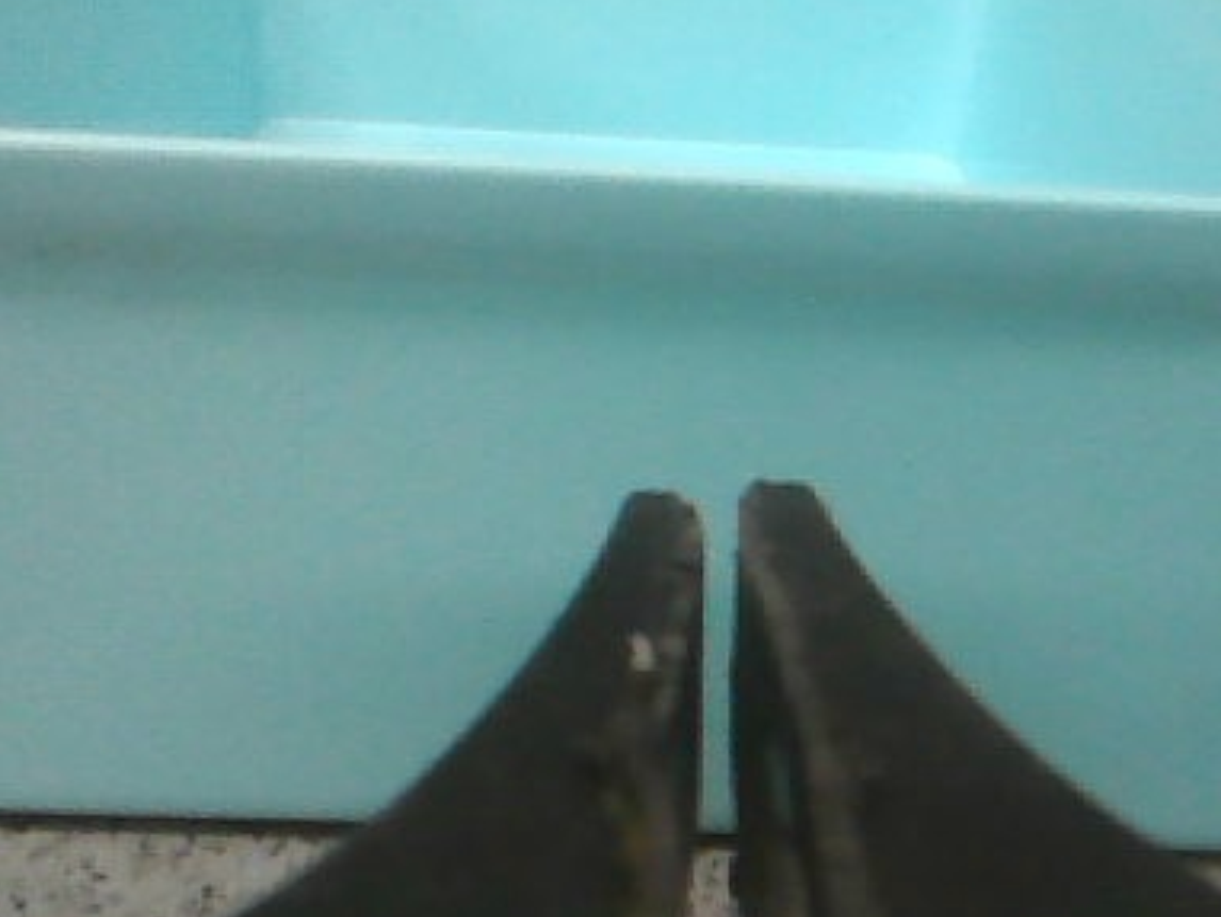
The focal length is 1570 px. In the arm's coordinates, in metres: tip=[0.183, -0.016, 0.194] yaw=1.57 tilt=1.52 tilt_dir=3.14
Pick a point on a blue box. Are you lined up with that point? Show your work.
Blue box: at (621, 458)
Spot straight below the gripper: below the picture
Offset right in the picture ≈ -0.006 m
Offset up in the picture ≈ 0.076 m
Picture right, in the arm's axes = (cos(yaw), sin(yaw)) = (cos(1.57), sin(1.57)) = (0.001, 1.000)
Picture up, in the arm's axes = (-sin(yaw), cos(yaw)) = (-1.000, 0.001)
Move = offset right × picture right + offset up × picture up = -0.006 × (0.001, 1.000) + 0.076 × (-1.000, 0.001) = (-0.076, -0.006) m
Target = tip + move = (0.183, -0.016) + (-0.076, -0.006) = (0.107, -0.022) m
Distance to move = √((-0.076)² + (-0.006)²) = 0.076 m
Lined up (within 0.02 m)? 0.076 ≥ 0.02, so no
